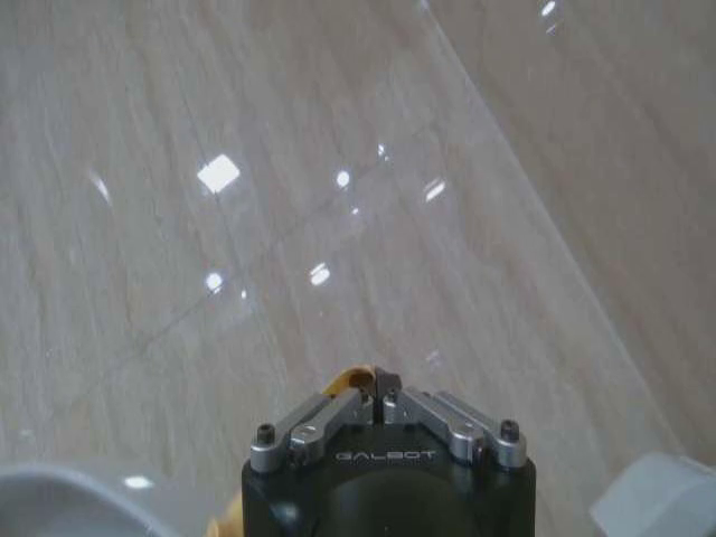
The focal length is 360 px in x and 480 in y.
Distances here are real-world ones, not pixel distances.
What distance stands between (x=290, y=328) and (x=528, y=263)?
41.9 cm

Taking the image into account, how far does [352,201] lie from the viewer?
2.186ft

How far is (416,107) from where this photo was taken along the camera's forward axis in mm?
673

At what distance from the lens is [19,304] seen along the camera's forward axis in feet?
2.333

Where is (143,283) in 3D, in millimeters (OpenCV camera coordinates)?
(-418, 16, 686)

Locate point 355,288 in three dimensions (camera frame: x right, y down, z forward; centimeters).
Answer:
(-1.4, 2.1, 64.3)

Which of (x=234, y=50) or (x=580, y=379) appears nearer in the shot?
(x=580, y=379)

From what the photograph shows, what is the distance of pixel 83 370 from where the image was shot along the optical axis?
673 mm

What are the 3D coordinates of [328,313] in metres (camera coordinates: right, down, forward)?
(-0.061, 0.055, 0.642)

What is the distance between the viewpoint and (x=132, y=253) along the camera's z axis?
2.291ft

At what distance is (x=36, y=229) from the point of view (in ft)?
2.396

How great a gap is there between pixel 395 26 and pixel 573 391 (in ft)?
1.927

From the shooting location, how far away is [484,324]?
612 mm

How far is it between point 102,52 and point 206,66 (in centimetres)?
25.2

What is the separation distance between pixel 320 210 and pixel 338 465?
0.562 metres

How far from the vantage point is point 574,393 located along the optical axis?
22.76 inches

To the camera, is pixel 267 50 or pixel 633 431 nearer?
pixel 633 431

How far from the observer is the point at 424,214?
2.123 ft

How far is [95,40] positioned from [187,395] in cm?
63.1

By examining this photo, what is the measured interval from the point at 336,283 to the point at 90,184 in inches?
21.20
